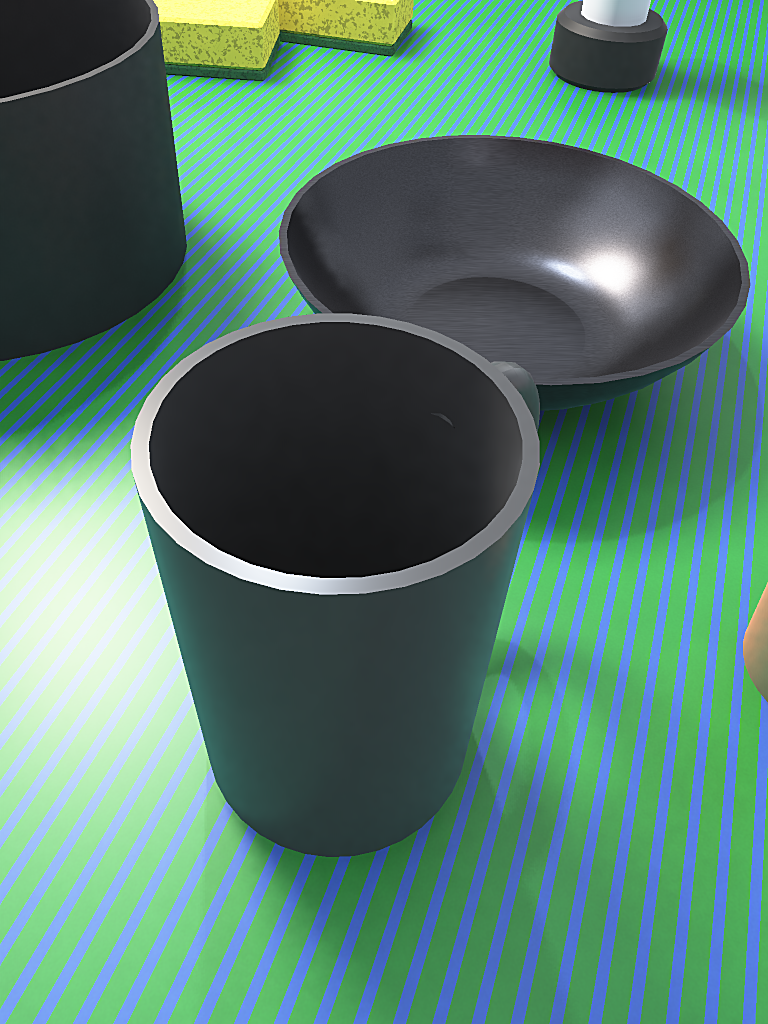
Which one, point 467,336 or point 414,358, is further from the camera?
point 467,336

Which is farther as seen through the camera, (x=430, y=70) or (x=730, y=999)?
(x=430, y=70)

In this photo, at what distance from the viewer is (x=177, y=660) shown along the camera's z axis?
23.5 centimetres

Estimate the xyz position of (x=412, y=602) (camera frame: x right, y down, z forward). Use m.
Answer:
(0.004, 0.014, 0.125)

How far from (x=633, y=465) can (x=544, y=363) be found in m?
0.059

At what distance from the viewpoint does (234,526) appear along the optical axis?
0.633 feet

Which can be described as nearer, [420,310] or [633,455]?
[633,455]

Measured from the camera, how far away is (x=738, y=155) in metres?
0.473

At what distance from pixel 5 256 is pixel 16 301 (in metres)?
0.019

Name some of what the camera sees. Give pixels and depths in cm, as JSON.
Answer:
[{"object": "mug", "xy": [336, 494], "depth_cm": 20.2}]

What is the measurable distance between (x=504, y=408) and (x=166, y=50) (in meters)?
0.469

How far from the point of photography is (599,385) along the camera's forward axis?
0.258 m

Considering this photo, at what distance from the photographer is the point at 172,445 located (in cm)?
15.5

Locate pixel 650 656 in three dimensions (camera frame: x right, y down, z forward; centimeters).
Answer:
(7.9, 4.3, 24.3)

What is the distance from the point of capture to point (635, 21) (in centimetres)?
50.8

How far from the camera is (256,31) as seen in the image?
19.46 inches

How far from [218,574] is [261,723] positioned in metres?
0.044

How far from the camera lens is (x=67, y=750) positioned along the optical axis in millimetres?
216
